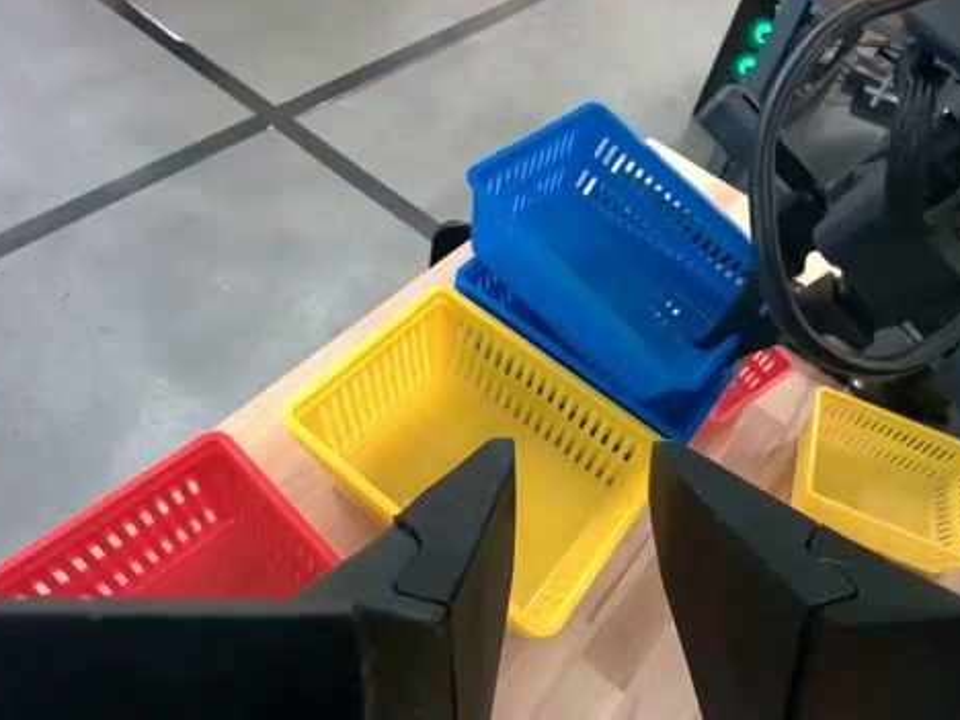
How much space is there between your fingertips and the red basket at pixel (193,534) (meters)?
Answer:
0.270 m
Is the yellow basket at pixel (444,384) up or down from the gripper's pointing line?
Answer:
down
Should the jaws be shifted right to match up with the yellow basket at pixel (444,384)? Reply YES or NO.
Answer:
NO
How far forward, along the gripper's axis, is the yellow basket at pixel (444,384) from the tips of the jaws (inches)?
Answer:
13.9 in
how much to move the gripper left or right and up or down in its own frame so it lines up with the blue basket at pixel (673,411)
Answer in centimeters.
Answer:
7.3 cm right, 11.1 cm down
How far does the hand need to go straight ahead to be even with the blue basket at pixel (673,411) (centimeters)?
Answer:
26.8 cm
